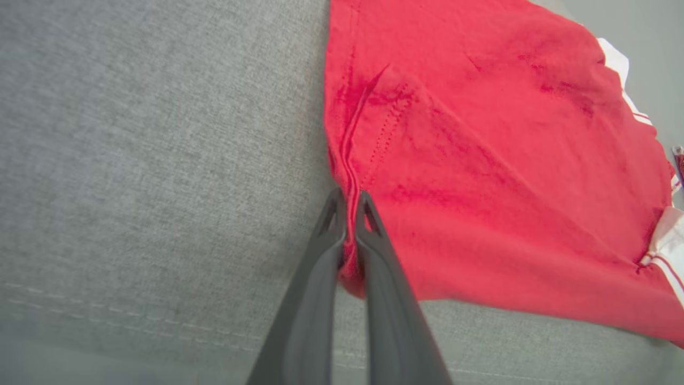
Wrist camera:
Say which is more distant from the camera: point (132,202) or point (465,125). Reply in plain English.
Point (465,125) is deeper.
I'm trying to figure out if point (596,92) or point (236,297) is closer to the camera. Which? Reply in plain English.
It's point (236,297).
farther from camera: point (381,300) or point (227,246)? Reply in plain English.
It would be point (227,246).
